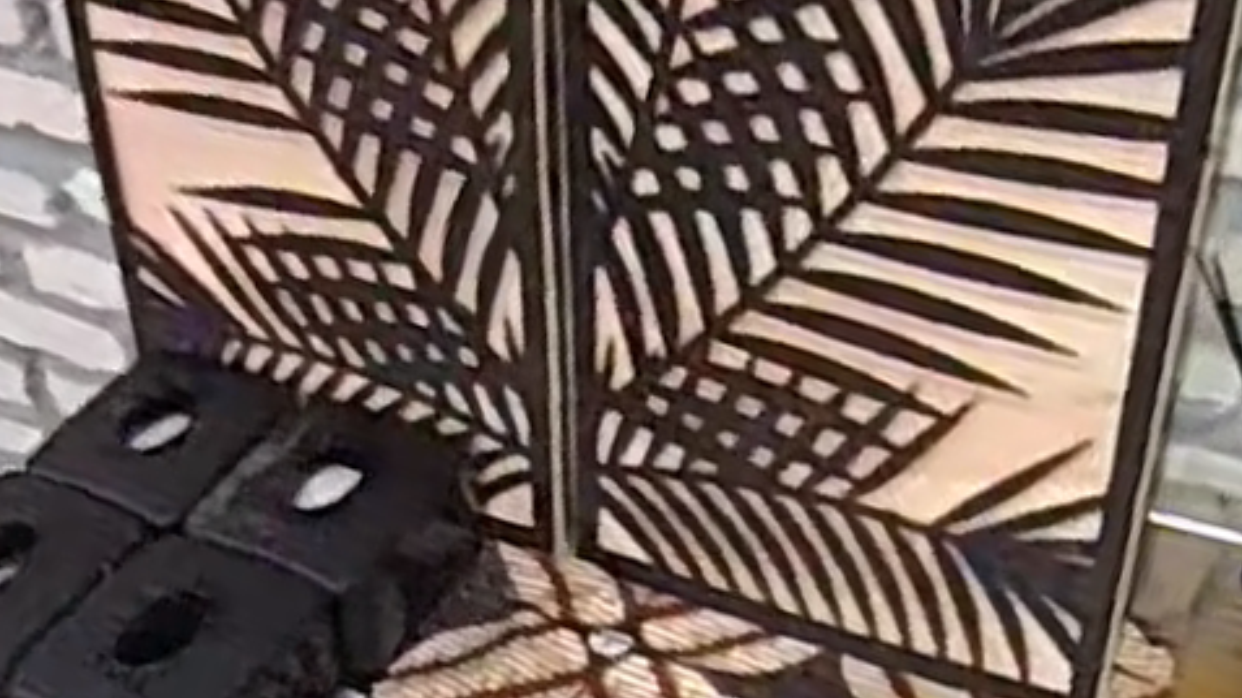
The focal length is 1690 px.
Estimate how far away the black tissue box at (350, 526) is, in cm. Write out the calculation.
Endpoints: (259, 441), (439, 608)
Actual size ≈ 13.9 cm
Apparent size = √((439 − 259)² + (608 − 441)²) = 246 px
Distance = focal length × actual size ÷ apparent size = 1690 × 13.9 ÷ 246 = 95.5 cm
